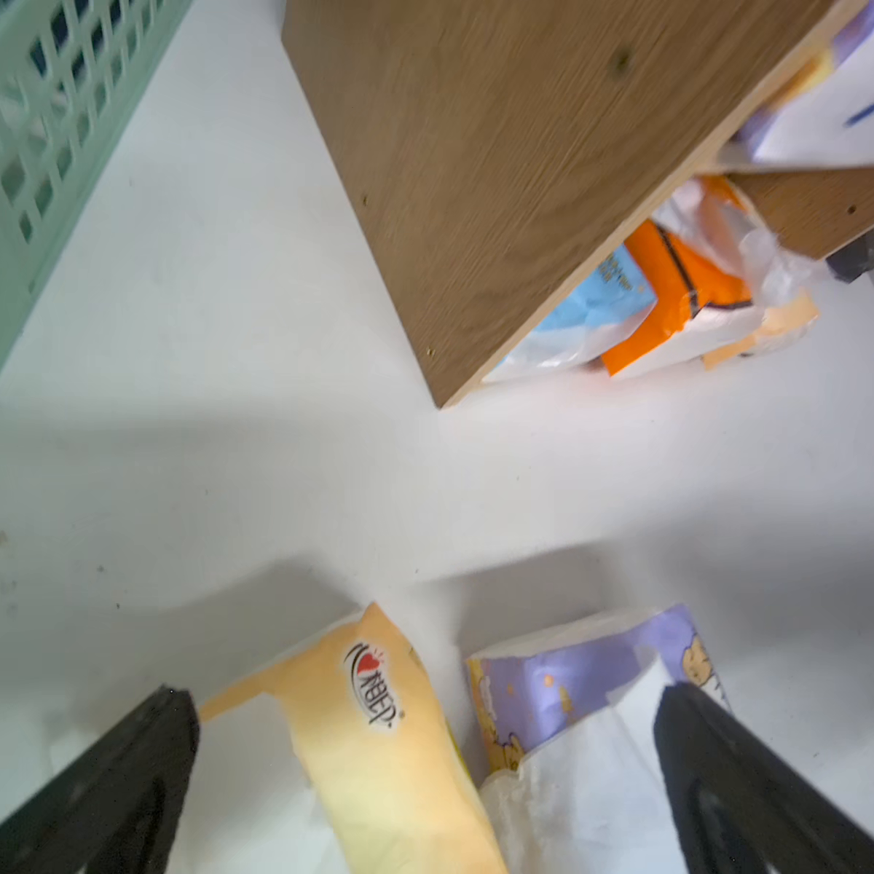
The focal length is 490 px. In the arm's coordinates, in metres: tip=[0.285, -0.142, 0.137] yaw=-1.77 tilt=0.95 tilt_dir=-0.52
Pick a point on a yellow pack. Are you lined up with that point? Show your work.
Yellow pack: pixel (388, 755)
Where the gripper would land if lowered vertically: (332, 688)
Gap right in the image ≈ 0.020 m
Gap up in the image ≈ -0.019 m
Image right, in the arm's axes = (cos(yaw), sin(yaw)) = (cos(-1.77), sin(-1.77)) = (-0.198, -0.980)
Image up, in the arm's axes = (-sin(yaw), cos(yaw)) = (0.980, -0.198)
Move = gap right × image right + gap up × image up = 0.020 × (-0.198, -0.980) + (-0.019) × (0.980, -0.198) = (-0.023, -0.016) m
Target = tip + move = (0.285, -0.142) + (-0.023, -0.016) = (0.262, -0.158) m
Length of the move = √((-0.023)² + (-0.016)²) = 0.028 m
Lined up (within 0.02 m)? 0.028 ≥ 0.02, so no
